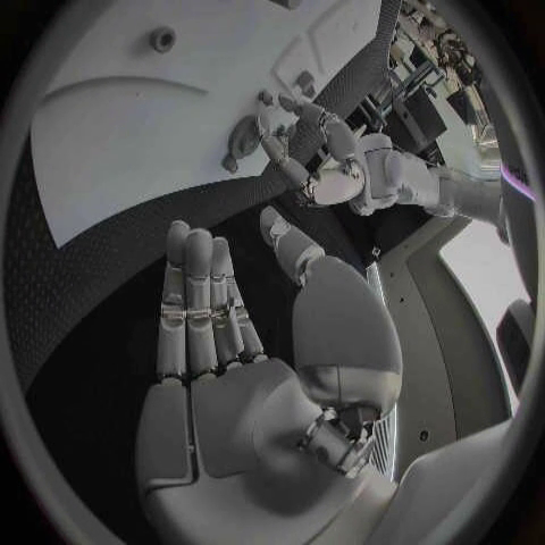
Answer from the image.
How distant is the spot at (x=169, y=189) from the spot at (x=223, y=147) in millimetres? 85 mm.
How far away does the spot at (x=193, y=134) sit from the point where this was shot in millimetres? 125 mm.
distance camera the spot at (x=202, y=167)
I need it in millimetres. 178 mm.
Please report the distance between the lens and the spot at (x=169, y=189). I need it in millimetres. 154 mm.
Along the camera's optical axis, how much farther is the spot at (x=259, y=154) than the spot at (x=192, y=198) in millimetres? 59 mm.
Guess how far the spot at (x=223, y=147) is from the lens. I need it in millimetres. 178 mm.
